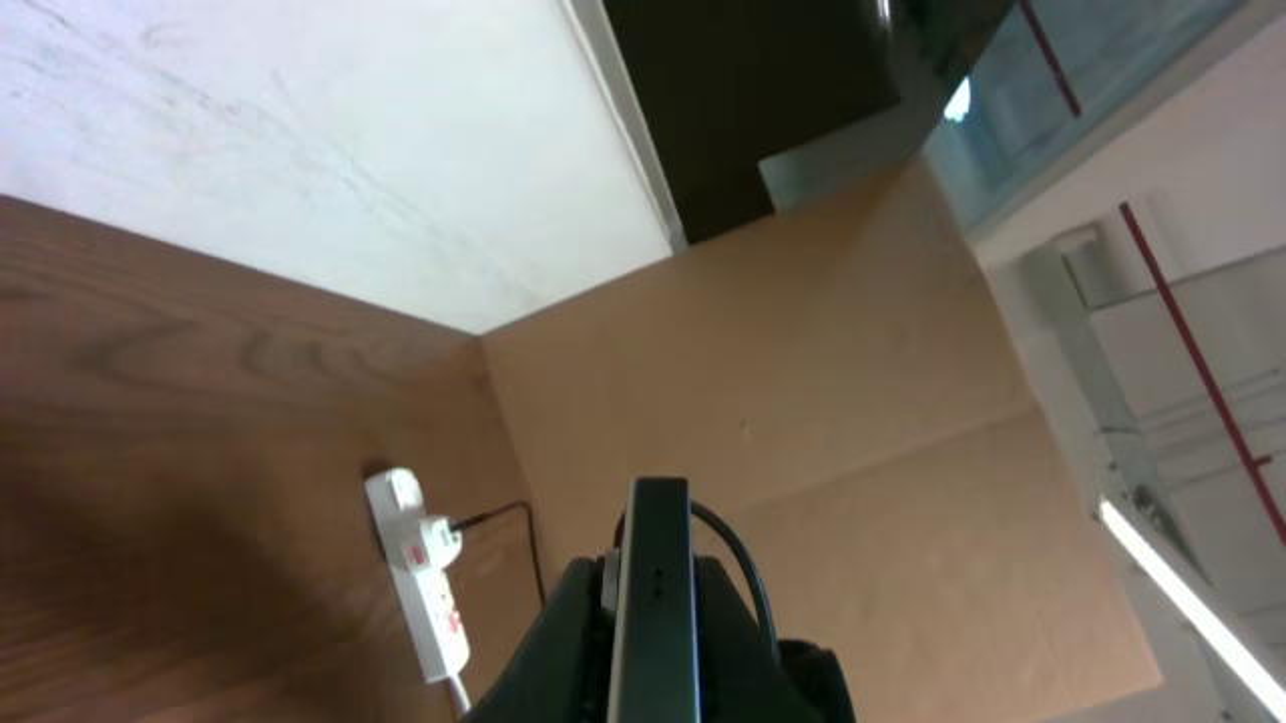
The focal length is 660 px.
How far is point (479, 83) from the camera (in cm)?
45.7
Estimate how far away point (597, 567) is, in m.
0.09
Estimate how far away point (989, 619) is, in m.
0.90
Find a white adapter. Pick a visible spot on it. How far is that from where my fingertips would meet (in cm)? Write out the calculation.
Where the fingertips would meet: pixel (641, 593), depth ≈ 9.5 cm
White adapter: pixel (422, 543), depth ≈ 61.1 cm
Forward = object depth - fingertip depth = 61.1 - 9.5 = 51.6 cm
Right of the fingertips ≈ -21.1 cm
Down from the fingertips ≈ 13.6 cm
Distance = √(forward² + right² + down²) = √(51.6² + (-21.1)² + 13.6²) = 57.4 cm
